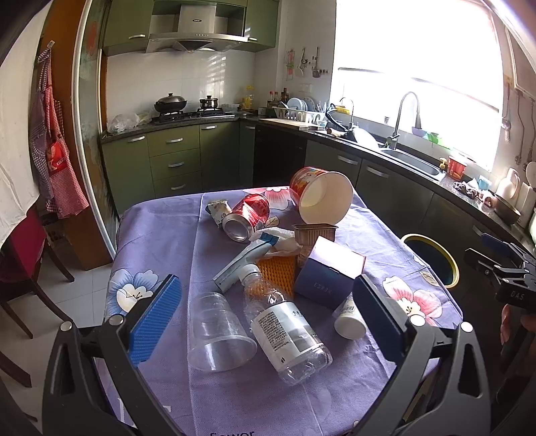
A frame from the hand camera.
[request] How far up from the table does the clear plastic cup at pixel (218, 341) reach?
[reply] 75 millimetres
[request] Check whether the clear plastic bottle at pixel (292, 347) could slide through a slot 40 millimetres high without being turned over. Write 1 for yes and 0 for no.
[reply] 0
